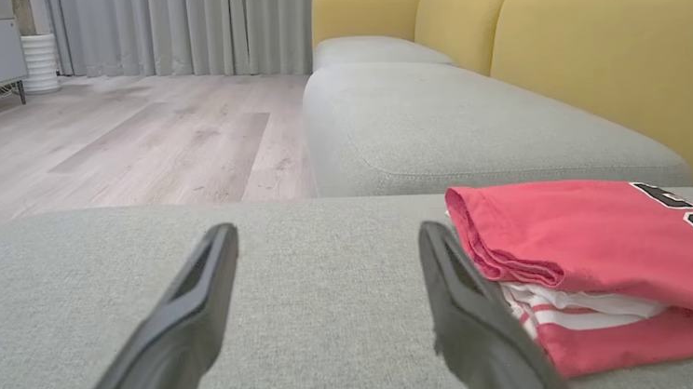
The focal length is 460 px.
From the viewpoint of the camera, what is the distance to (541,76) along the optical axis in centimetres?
131.4

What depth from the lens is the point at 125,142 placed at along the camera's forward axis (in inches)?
73.91

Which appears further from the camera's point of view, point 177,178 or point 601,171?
point 177,178

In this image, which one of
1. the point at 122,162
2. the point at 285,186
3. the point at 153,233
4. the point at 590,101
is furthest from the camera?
the point at 122,162

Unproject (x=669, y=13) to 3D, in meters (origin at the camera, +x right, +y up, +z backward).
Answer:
(0.594, 0.334, -0.849)

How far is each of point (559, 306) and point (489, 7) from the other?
166.7 cm

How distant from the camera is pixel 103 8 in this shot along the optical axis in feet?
11.045

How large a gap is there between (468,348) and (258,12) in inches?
148.02

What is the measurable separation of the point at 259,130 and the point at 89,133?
767mm

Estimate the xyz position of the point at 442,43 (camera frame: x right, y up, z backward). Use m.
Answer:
(0.455, 0.720, -2.189)

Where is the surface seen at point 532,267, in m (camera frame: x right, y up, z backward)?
(0.105, -0.042, -0.263)

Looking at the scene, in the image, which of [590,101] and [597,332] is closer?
[597,332]

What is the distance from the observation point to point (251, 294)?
29.7 cm

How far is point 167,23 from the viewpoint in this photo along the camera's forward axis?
3.451 meters

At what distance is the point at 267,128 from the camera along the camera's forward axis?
211.0cm

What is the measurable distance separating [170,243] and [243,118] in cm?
202.4

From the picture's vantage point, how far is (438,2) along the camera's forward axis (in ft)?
7.581

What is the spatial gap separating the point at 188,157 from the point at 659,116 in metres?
1.456

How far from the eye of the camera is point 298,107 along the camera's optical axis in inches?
99.74

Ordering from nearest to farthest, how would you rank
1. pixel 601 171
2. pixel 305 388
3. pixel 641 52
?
pixel 305 388 < pixel 601 171 < pixel 641 52

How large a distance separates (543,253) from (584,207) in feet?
0.224

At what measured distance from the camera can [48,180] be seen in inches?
58.36

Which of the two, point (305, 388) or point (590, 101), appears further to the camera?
point (590, 101)
